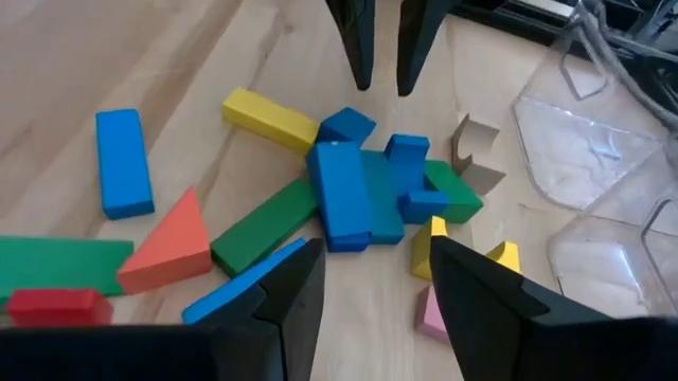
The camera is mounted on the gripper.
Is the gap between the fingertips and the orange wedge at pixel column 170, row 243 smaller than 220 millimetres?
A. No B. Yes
B.
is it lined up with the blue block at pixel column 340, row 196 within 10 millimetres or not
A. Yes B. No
B.
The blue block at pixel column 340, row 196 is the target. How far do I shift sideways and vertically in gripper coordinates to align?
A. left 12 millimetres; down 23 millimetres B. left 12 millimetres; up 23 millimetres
A.
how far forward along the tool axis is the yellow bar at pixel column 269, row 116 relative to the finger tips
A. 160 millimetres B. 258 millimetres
A.
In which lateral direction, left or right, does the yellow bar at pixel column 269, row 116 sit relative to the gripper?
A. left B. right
A.
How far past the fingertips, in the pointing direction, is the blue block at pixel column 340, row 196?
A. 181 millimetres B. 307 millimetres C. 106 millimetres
C.
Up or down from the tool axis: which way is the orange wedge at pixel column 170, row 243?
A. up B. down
B.
